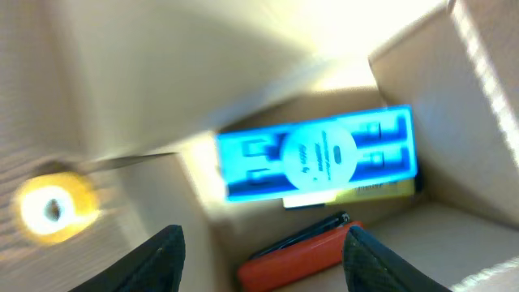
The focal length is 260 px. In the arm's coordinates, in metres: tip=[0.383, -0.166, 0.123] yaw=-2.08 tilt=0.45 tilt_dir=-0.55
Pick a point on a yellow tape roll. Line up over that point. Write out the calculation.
Yellow tape roll: pixel (57, 203)
Spot straight below the gripper: (257, 191)
Error right in the image ≈ -0.162 m
Error up in the image ≈ -0.014 m
Image right, in the arm's axes = (cos(yaw), sin(yaw)) = (cos(-2.08), sin(-2.08)) = (-0.487, -0.873)
Image up, in the arm's axes = (-sin(yaw), cos(yaw)) = (0.873, -0.487)
Move = error right × image right + error up × image up = -0.162 × (-0.487, -0.873) + (-0.014) × (0.873, -0.487) = (0.067, 0.148) m
Goal = tip + move = (0.383, -0.166) + (0.067, 0.148) = (0.450, -0.018) m
Length of the move = √(0.067² + 0.148²) = 0.162 m
Lined up already (within 0.02 m)? 0.162 ≥ 0.02, so no
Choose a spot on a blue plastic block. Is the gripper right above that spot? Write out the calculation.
Blue plastic block: pixel (345, 151)
Spot straight below the gripper: (257, 191)
Error right in the image ≈ 0.061 m
Error up in the image ≈ 0.030 m
Image right, in the arm's axes = (cos(yaw), sin(yaw)) = (cos(-2.08), sin(-2.08)) = (-0.487, -0.873)
Image up, in the arm's axes = (-sin(yaw), cos(yaw)) = (0.873, -0.487)
Move = error right × image right + error up × image up = 0.061 × (-0.487, -0.873) + 0.030 × (0.873, -0.487) = (-0.004, -0.068) m
Goal = tip + move = (0.383, -0.166) + (-0.004, -0.068) = (0.379, -0.234) m
Length of the move = √((-0.004)² + (-0.068)²) = 0.068 m
Lined up (within 0.02 m)? 0.068 ≥ 0.02, so no
